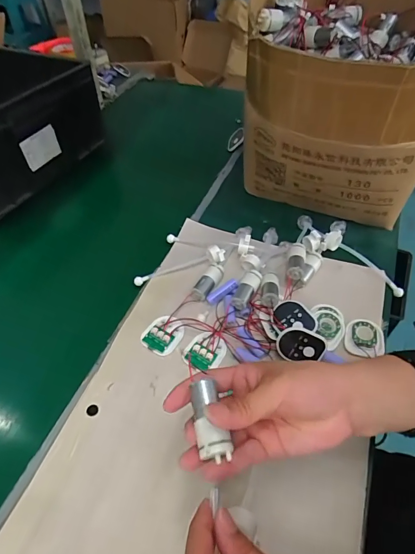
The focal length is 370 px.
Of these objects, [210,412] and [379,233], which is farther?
[379,233]

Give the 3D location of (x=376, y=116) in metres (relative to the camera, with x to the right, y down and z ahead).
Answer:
(0.214, -0.204, 0.468)

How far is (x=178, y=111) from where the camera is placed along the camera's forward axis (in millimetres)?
1024

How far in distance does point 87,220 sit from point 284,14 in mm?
578

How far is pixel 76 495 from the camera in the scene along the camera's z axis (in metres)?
0.378

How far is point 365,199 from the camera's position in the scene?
57.9 centimetres

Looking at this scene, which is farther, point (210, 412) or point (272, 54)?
point (272, 54)

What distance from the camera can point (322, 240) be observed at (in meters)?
0.588

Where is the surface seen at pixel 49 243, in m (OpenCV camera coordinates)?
(-0.368, -0.077, 0.865)

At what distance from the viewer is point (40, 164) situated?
728mm

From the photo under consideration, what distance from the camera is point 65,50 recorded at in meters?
1.187

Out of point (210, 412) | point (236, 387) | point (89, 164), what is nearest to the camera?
point (210, 412)

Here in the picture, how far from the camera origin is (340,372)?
1.009ft

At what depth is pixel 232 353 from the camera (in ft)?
1.597

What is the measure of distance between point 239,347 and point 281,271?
161mm

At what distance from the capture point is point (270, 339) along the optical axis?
49.5cm

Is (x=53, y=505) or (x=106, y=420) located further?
(x=106, y=420)

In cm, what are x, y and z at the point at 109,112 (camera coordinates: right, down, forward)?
(-28.3, -47.6, 107.0)

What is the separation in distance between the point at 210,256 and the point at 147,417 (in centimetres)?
25.8

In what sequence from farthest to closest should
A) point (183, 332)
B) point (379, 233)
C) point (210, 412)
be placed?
1. point (379, 233)
2. point (183, 332)
3. point (210, 412)

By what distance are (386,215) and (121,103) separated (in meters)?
0.794

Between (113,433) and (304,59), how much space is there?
1.554 ft

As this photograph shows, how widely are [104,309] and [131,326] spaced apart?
47.9cm
